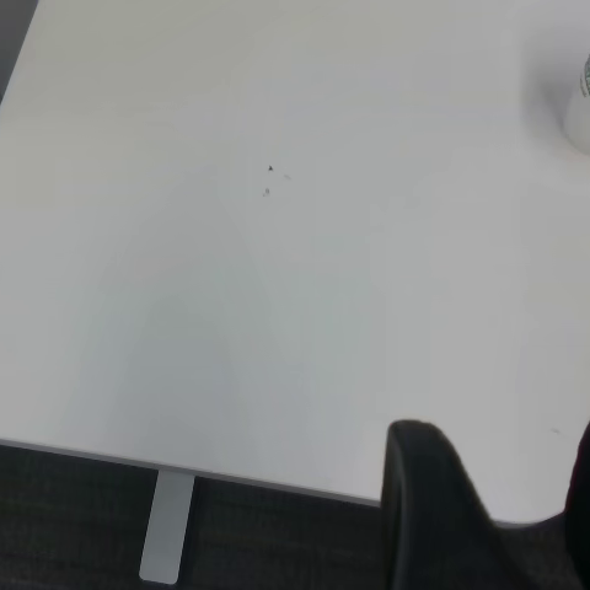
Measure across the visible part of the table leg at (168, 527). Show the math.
Actual size ≈ 6.4 cm
Opposite edges: (149, 524), (185, 530)
Size in pixels = √((185 - 149)² + (530 - 524)²) = 36 px
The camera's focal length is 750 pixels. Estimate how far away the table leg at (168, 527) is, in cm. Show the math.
Distance = focal length × actual size / size in pixels = 750 × 6.4 / 36 = 133.3 cm
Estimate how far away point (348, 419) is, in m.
0.488
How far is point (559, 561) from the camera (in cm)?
133.3
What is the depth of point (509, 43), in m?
0.625
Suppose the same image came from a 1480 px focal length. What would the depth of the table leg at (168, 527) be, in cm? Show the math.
Distance = focal length × actual size / size in pixels = 1480 × 6.4 / 36 = 263.1 cm
